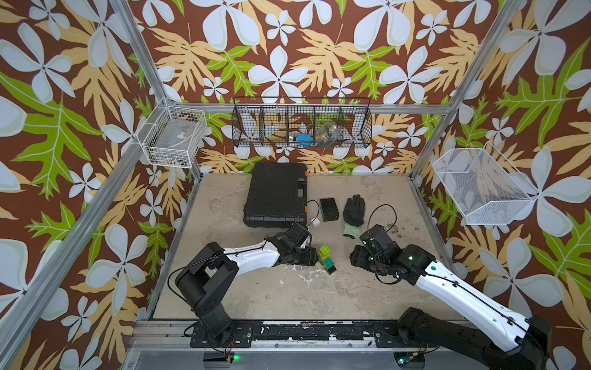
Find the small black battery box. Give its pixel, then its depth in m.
(330, 212), 1.013 m
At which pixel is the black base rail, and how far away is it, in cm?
(213, 334), 62.2 cm
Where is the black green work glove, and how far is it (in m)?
(354, 212), 1.059 m
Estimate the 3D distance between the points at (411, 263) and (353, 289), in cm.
39.8
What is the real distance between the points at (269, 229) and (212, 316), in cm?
47.9
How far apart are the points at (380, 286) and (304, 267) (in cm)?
29.9
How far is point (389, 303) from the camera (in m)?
0.825
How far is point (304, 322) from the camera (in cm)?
78.4
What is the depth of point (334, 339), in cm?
75.1
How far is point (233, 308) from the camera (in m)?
0.816
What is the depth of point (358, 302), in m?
0.826
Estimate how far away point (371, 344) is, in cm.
73.9
